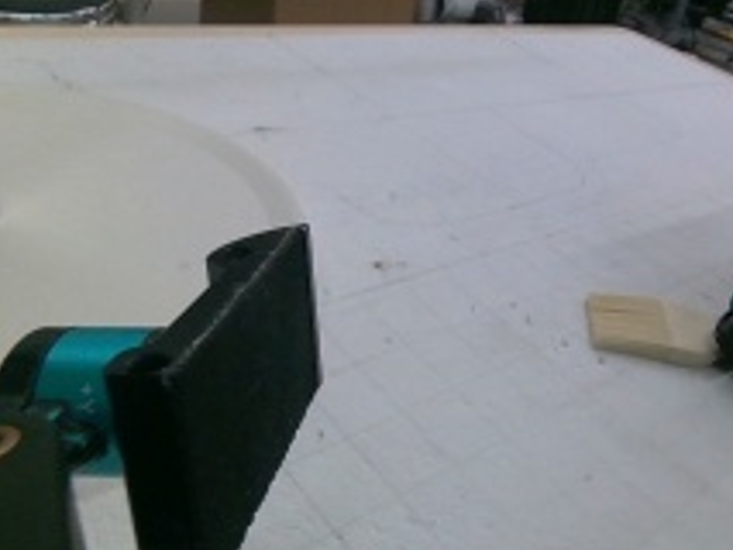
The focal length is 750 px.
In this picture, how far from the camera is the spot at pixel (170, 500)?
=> That's 7.2cm.
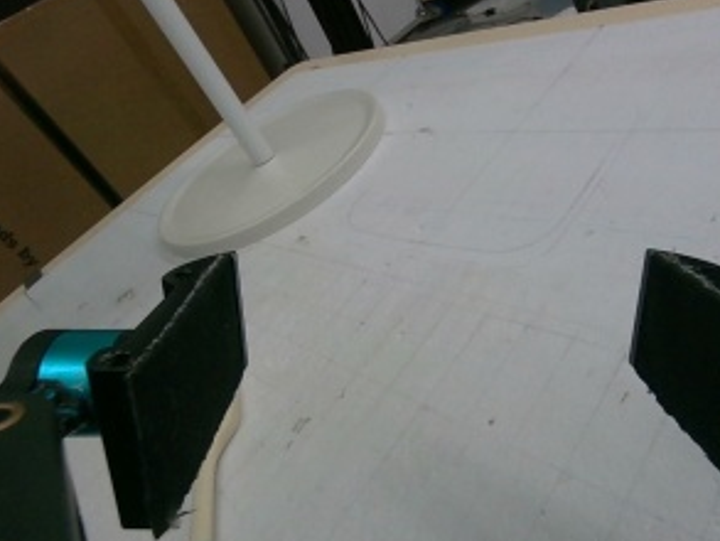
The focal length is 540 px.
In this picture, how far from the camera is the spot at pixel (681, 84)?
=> That's 27.4cm.
